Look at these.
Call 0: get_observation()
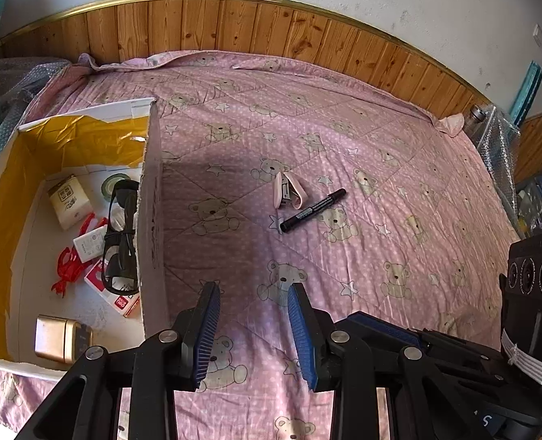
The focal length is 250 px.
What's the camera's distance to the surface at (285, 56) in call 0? 579 mm
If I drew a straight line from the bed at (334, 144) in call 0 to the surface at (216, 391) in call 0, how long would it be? 470 mm
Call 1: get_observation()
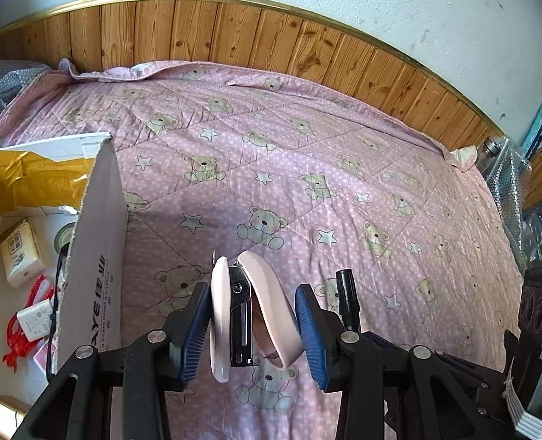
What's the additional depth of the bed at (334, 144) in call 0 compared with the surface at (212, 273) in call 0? 200 mm
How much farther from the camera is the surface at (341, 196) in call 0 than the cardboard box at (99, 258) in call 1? 233 mm
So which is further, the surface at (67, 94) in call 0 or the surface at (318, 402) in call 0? the surface at (67, 94) in call 0
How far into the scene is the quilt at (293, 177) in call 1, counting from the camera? 395 mm
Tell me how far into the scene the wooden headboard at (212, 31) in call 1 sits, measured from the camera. 420 mm
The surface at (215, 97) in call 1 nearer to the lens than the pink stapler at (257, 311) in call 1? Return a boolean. false
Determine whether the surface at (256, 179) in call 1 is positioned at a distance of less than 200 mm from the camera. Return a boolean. false
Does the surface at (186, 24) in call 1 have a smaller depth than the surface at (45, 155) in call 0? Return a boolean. false
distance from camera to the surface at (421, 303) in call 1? 312 mm
